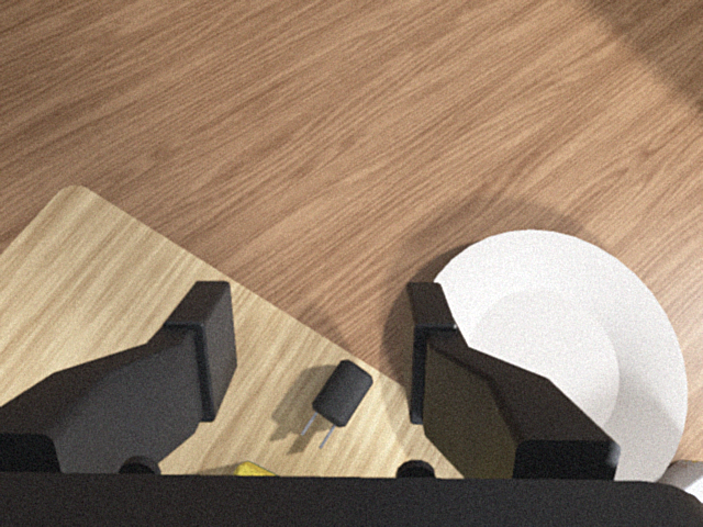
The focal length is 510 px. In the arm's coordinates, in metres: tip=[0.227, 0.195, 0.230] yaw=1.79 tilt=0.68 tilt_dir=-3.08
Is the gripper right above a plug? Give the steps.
Plug: at (341, 395)
Where the gripper would land if it went straight down: (302, 387)
Offset right in the picture ≈ 0.021 m
Offset up in the picture ≈ -0.006 m
Picture right, in the arm's axes = (cos(yaw), sin(yaw)) = (cos(1.79), sin(1.79)) = (-0.217, 0.976)
Picture up, in the arm's axes = (-sin(yaw), cos(yaw)) = (-0.976, -0.217)
Move = offset right · picture right + offset up · picture up = 0.021 · (-0.217, 0.976) + (-0.006) · (-0.976, -0.217) = (0.001, 0.022) m
Goal = tip + move = (0.227, 0.195) + (0.001, 0.022) = (0.228, 0.217) m
Length of the move = √(0.001² + 0.022²) = 0.022 m
Lined up (within 0.02 m)? 0.022 ≥ 0.02, so no
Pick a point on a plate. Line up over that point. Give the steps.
Plate: at (578, 336)
Where the gripper would land if it went straight down: (302, 387)
Offset right in the picture ≈ 0.179 m
Offset up in the picture ≈ 0.035 m
Picture right, in the arm's axes = (cos(yaw), sin(yaw)) = (cos(1.79), sin(1.79)) = (-0.217, 0.976)
Picture up, in the arm's axes = (-sin(yaw), cos(yaw)) = (-0.976, -0.217)
Move = offset right · picture right + offset up · picture up = 0.179 · (-0.217, 0.976) + 0.035 · (-0.976, -0.217) = (-0.073, 0.167) m
Goal = tip + move = (0.227, 0.195) + (-0.073, 0.167) = (0.154, 0.362) m
Length of the move = √((-0.073)² + 0.167²) = 0.182 m
Lined up to begin with (within 0.02 m)? 0.182 ≥ 0.02, so no
